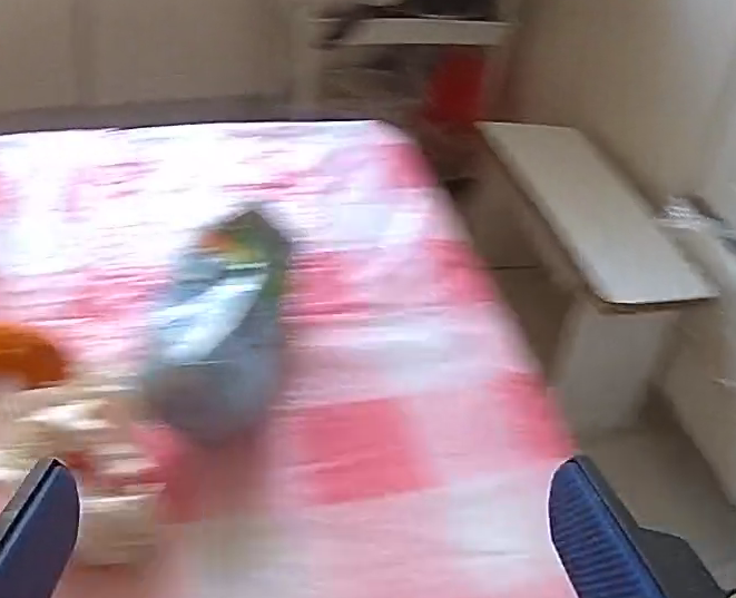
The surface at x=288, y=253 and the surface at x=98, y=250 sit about 0.12 m from each other.
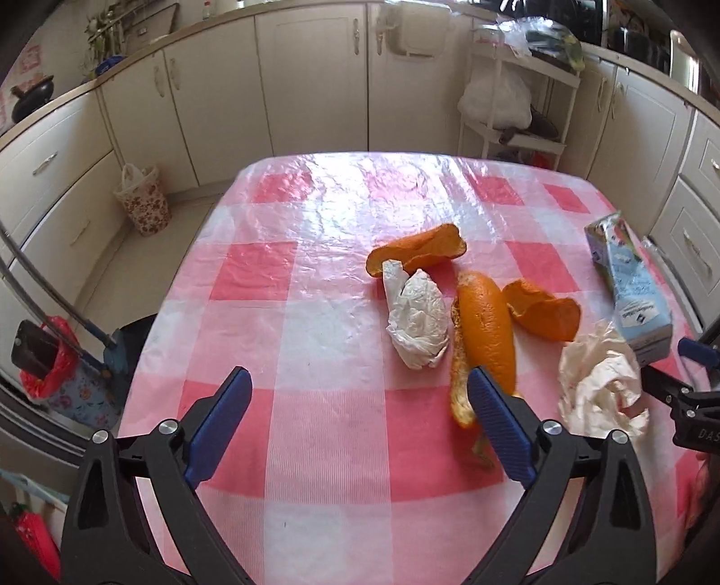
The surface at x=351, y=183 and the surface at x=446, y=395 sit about 0.21 m from each other.
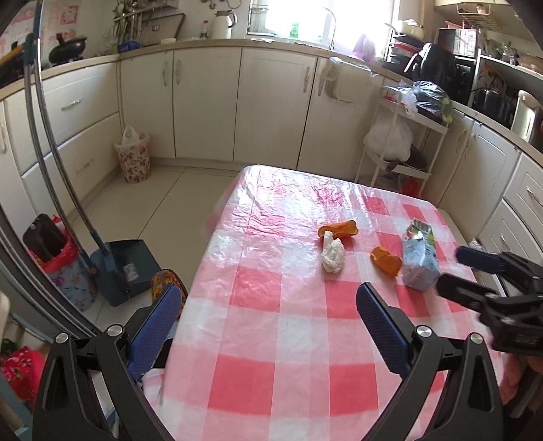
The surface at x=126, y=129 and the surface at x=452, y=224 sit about 1.72 m from each other.
